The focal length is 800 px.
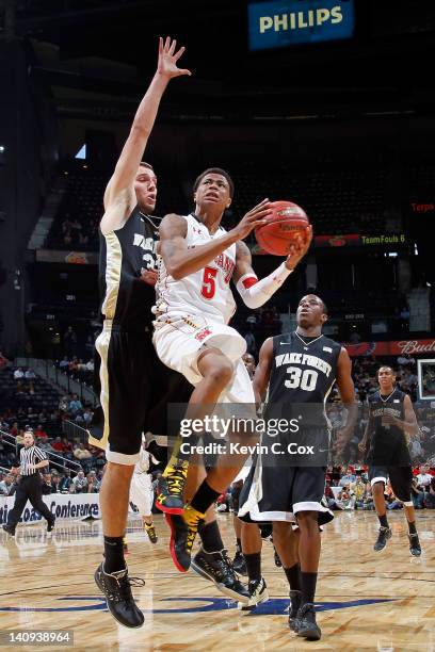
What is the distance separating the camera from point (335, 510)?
19781mm

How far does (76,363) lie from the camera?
27.3 meters

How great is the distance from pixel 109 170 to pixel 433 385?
1751cm

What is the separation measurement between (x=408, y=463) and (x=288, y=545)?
5.22m

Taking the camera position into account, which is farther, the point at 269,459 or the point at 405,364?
the point at 405,364

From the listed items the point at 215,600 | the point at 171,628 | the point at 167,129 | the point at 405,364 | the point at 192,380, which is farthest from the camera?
the point at 167,129

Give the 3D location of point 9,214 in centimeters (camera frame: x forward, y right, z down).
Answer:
(2848, -740, -396)

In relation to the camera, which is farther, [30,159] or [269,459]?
[30,159]

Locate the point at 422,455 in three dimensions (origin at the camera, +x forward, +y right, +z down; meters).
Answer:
(19.75, 5.05, 3.19)

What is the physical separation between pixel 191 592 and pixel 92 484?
12404mm

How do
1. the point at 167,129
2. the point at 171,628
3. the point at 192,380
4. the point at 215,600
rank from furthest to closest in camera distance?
the point at 167,129 > the point at 215,600 > the point at 171,628 > the point at 192,380

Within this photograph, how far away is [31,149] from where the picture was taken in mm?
30016

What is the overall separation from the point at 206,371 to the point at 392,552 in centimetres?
731

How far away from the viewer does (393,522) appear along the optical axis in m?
16.2

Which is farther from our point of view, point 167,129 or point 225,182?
point 167,129

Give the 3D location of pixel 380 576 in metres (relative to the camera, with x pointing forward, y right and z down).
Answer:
(7.96, 1.61, 2.49)

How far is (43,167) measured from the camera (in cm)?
3138

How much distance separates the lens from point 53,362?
27.3 m

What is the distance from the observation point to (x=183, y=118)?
3331 centimetres

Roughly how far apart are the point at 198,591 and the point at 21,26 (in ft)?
84.7

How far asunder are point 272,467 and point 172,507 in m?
1.53

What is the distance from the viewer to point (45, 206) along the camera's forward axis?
31.2m

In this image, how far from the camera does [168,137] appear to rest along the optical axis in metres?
34.8
